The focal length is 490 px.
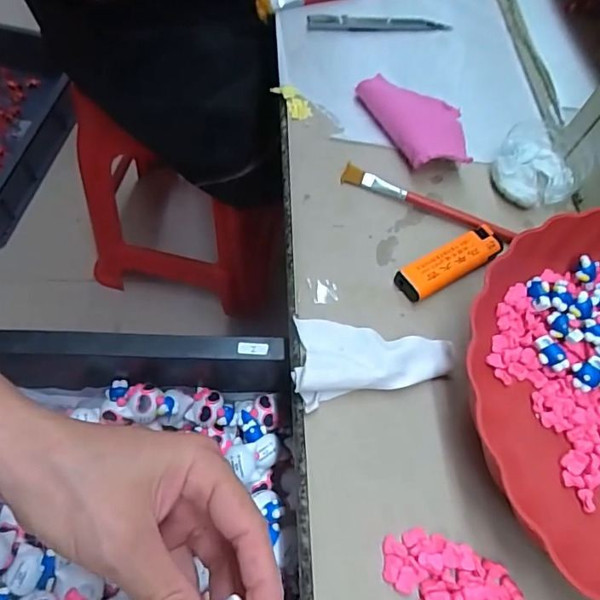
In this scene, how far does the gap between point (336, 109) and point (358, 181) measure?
0.083 m

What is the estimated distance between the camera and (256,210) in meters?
0.863

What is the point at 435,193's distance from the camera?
1.207ft

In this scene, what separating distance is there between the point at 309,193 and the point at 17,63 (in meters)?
1.340

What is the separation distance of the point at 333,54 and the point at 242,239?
0.515 meters

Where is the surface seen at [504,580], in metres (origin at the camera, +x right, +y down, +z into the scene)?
(0.103, 0.141, 0.245)

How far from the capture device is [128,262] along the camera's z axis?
3.298 feet

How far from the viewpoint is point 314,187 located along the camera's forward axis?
0.354 meters

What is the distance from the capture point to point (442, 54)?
45.5 centimetres

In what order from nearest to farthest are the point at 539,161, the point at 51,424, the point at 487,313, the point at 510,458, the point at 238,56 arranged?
the point at 51,424
the point at 510,458
the point at 487,313
the point at 539,161
the point at 238,56

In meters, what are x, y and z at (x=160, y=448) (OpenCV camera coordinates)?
(-0.059, 0.063, 0.206)

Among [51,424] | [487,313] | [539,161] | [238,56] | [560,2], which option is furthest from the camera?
[238,56]

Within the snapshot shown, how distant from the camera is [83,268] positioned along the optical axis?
1.171 m

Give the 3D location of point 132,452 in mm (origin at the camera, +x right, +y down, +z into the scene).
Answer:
(-69, 63, 200)

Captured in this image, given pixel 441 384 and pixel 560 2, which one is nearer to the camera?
pixel 441 384

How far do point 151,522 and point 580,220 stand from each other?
297 mm

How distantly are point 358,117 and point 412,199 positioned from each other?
93mm

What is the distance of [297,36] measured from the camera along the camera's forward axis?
0.438 m

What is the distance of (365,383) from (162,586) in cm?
14.0

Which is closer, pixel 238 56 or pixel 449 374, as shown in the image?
pixel 449 374

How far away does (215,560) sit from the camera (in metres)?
0.226

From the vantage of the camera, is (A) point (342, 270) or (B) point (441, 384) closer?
(B) point (441, 384)

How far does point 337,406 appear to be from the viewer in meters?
0.280
